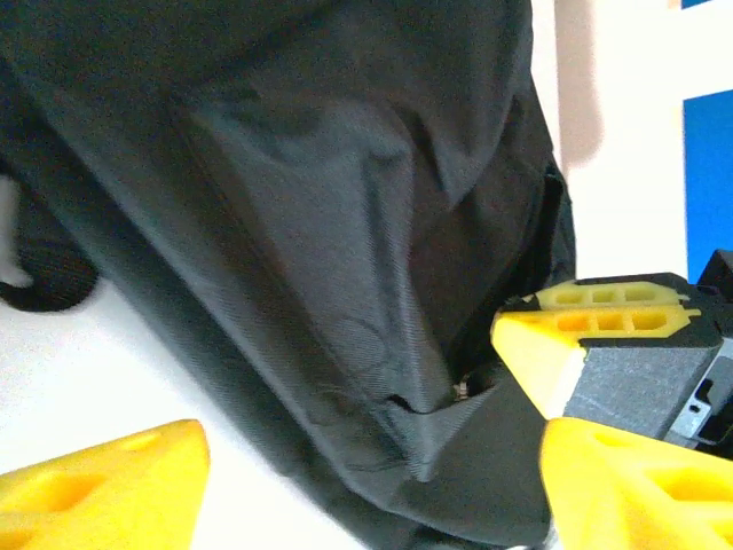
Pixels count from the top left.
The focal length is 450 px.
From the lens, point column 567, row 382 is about 15.3 cm away.
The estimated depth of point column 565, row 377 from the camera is 15.3 cm.
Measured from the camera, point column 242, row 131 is 13.7 cm away.
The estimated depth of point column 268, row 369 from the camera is 15.7 cm.
